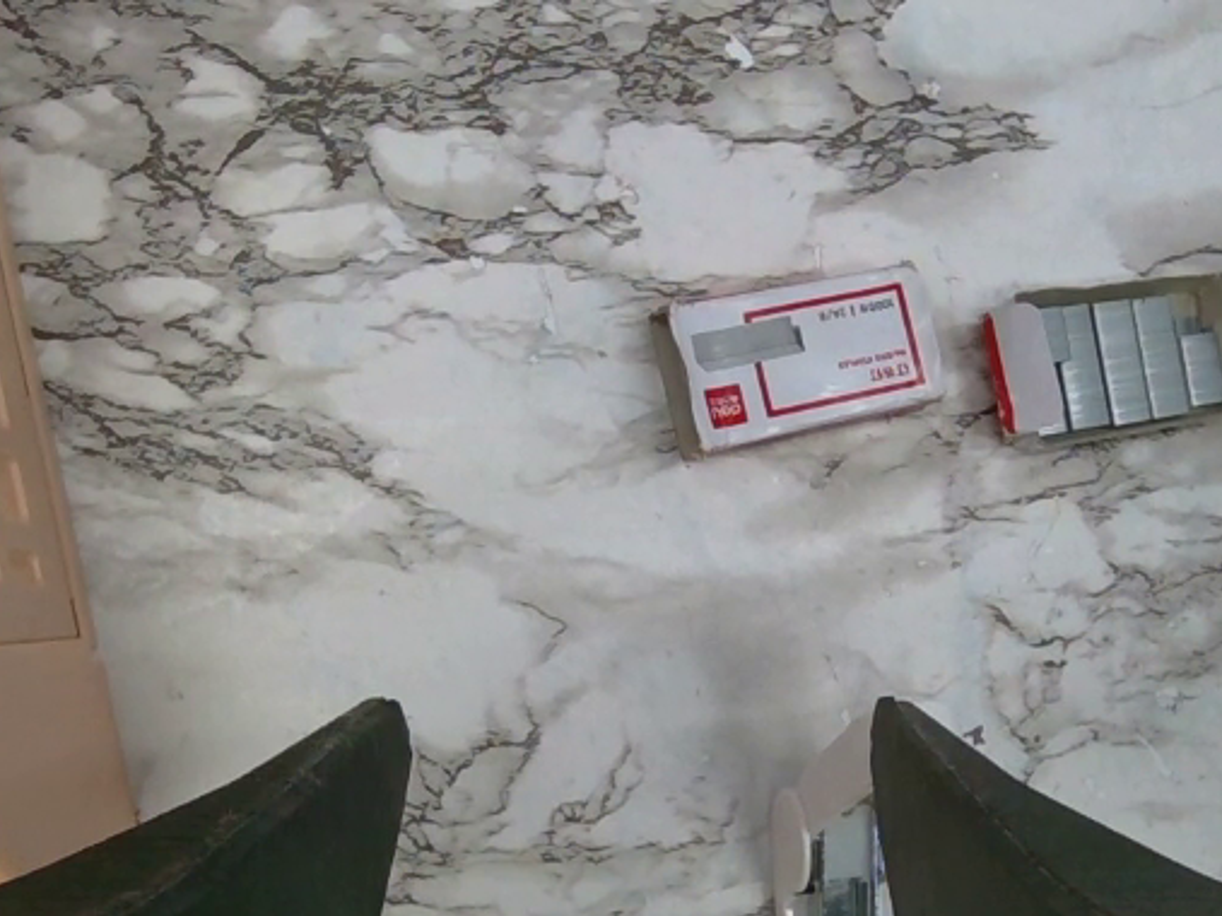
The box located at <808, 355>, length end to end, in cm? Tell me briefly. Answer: Probably 7.0 centimetres.
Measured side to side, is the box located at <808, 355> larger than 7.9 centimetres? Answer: no
